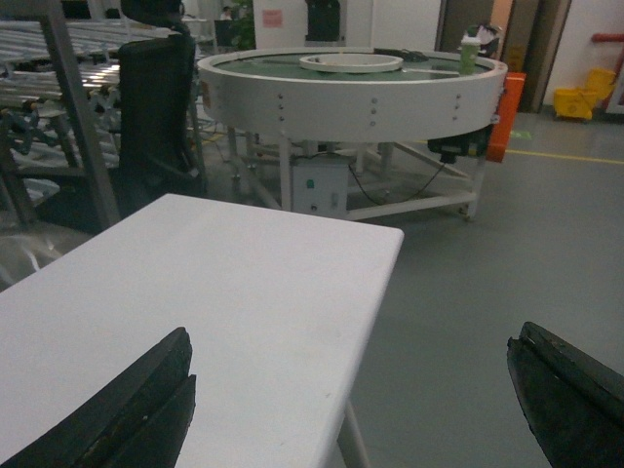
When the point at (589,379) and the point at (62,359) are compared by camera distance, the farther is the point at (62,359).
When the point at (222,357) and the point at (318,413) are compared by camera distance, the farther is the point at (222,357).
When the point at (244,306) and the point at (218,206) are compared by camera distance, the farther is the point at (218,206).
The camera's distance to the point at (167,341) comes out to 10 centimeters.
